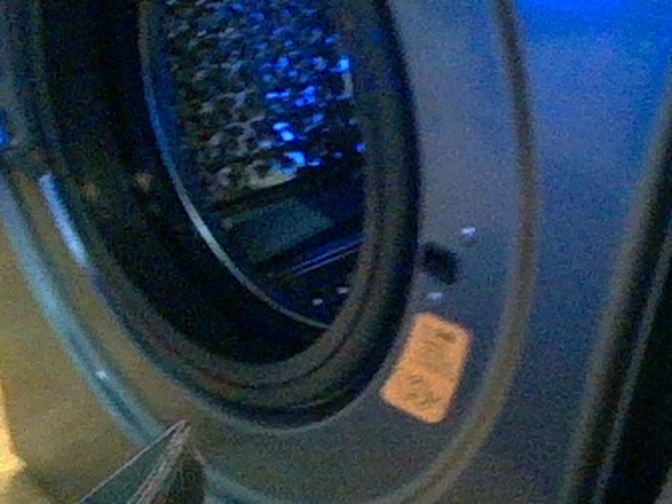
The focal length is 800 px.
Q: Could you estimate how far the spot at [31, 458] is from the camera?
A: I'd say 32.8 inches.
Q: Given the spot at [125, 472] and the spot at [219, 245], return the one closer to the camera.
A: the spot at [125, 472]
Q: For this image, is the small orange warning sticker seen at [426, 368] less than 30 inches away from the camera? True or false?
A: True.
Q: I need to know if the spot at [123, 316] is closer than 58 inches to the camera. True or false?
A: True.
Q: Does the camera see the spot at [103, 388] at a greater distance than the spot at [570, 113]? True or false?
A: True.
